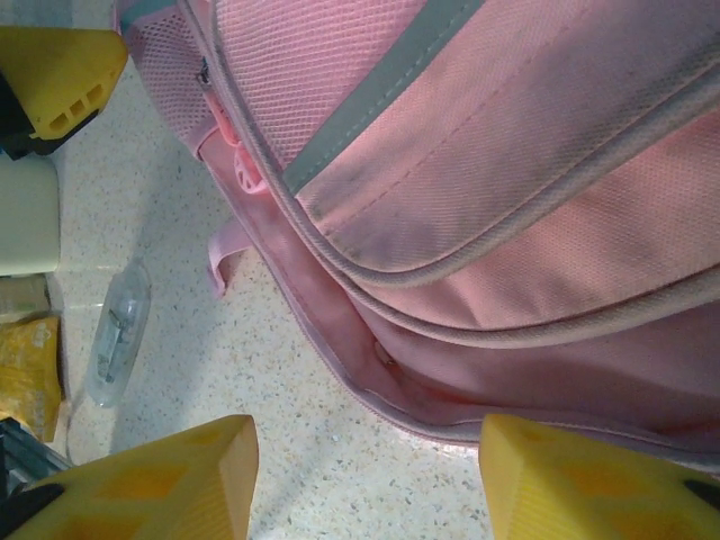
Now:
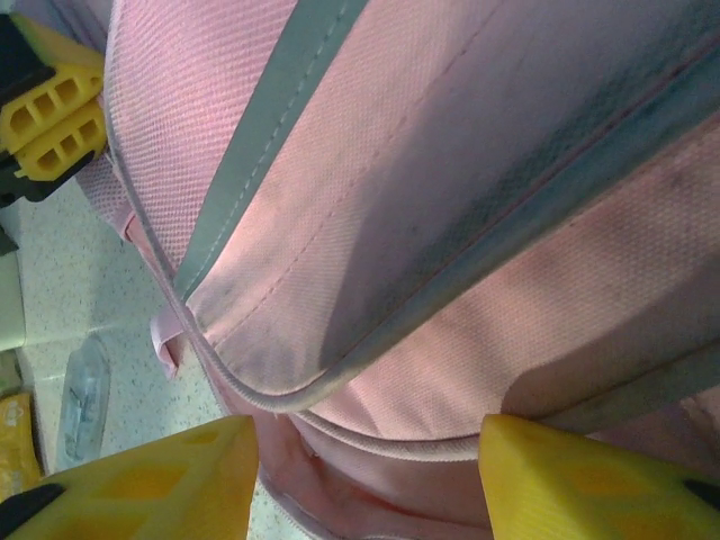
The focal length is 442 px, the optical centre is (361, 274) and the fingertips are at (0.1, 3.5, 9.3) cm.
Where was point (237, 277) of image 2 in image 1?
[368, 163]
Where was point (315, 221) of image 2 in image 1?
[475, 101]
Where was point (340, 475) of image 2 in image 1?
[418, 376]
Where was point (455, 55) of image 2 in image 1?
out of view
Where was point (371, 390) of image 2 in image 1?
[481, 279]
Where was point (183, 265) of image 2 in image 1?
[301, 155]
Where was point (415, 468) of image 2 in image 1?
[509, 359]
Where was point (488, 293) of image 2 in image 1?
[641, 166]
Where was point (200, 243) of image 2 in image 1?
[333, 128]
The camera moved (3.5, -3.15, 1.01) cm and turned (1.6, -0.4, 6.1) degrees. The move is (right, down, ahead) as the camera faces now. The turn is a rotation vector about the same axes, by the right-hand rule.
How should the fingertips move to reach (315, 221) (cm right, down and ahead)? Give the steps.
Match in image 1: (475, 101)
Lens distortion: small
Without the rotation = (475, 101) rotated by (-1.6, 0.4, -6.1) degrees = (459, 104)
Parallax in x = 459 - 315 = 144 px
Pixels from centre = 459 - 361 = 98 px
Depth = (focal length · move right - pixels from centre · move ahead) / parallax = (442 · 3.5 - 98 · 1.01) / 144 = (1547 - 98.98) / 144 = 1448.02 / 144 = 10.1 cm
Right of the camera = (x - centre x) · depth / focal length = (315 - 361) · 10.1 / 442 = -1.1 cm
Down from the camera = (y - centre y) · depth / focal length = (221 - 274) · 10.1 / 442 = -1.2 cm
Offset = (right, down, depth) - fingertips = (-1.1, -1.2, 10.1) - (0.1, 3.5, 9.3) = (-1.2, -4.7, 0.8) cm
Is that point where the fingertips would close? no
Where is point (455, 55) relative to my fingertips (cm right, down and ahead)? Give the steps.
Match in image 1: out of view, so can't triangulate
Depth ≈ 7.3 cm
Right of the camera = (x - centre x) · depth / focal length = (455 - 361) · 7.3 / 442 = 1.6 cm
Down from the camera = (y - centre y) · depth / focal length = (55 - 274) · 7.3 / 442 = -3.6 cm
Offset = (right, down, depth) - fingertips = (1.6, -3.6, 7.3) - (0.1, 3.5, 9.3) = (1.5, -7.1, -2.0) cm
Is that point where the fingertips would close? no
